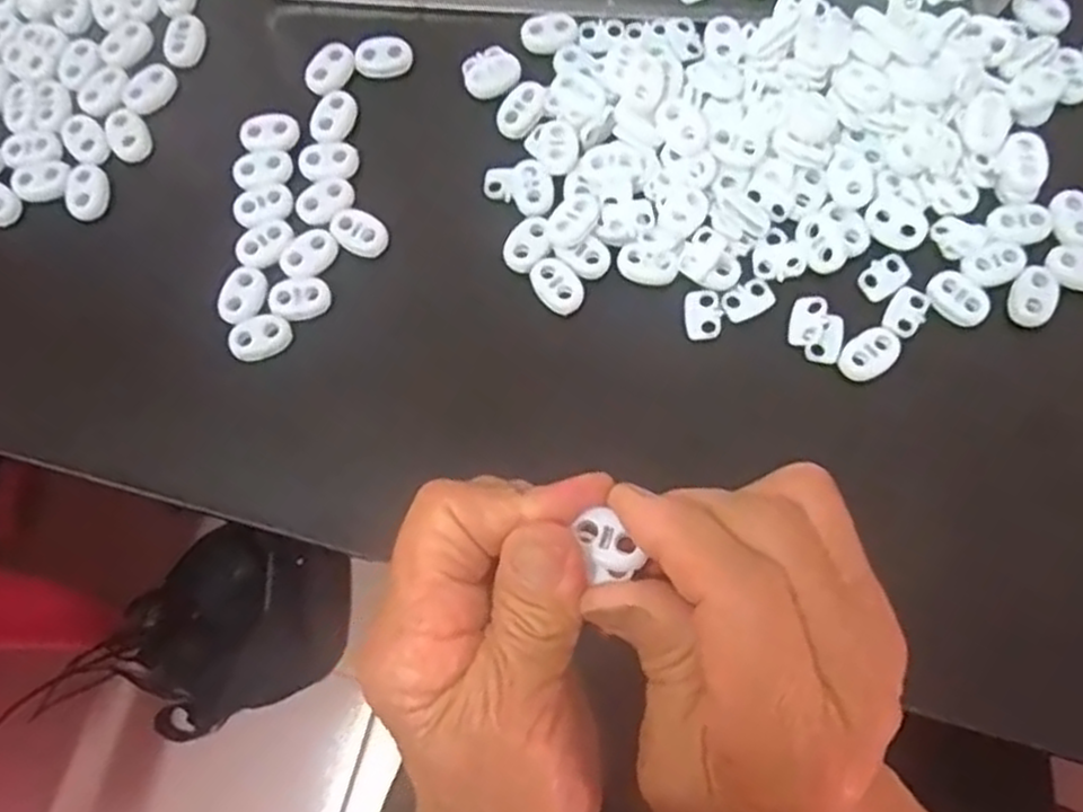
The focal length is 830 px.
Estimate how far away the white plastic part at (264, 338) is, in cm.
30.4
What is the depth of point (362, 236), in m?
0.308
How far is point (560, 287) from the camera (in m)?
0.302
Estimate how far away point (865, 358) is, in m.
0.291
